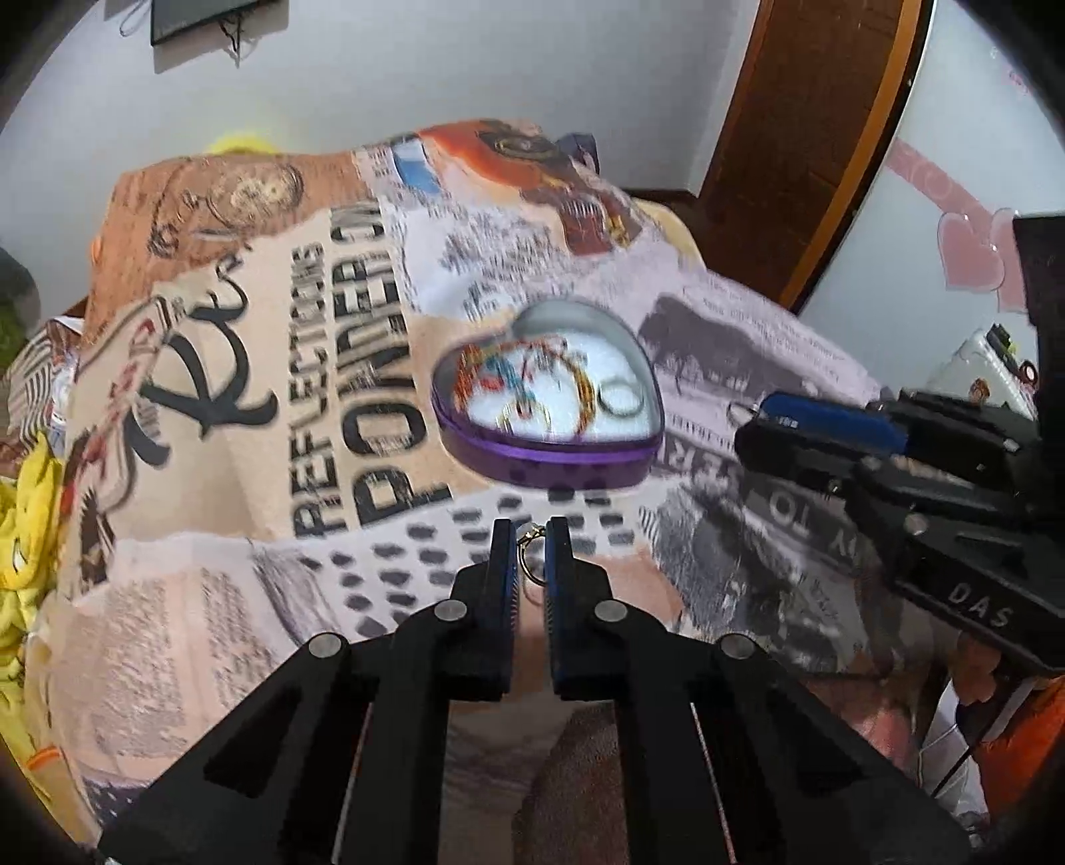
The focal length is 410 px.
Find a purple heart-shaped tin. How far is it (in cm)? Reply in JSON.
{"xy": [566, 458], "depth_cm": 15.6}
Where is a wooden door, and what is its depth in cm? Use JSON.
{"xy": [819, 134], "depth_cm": 105.7}
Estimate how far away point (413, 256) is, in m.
0.257
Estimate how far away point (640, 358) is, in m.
0.186
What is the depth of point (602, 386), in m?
0.185
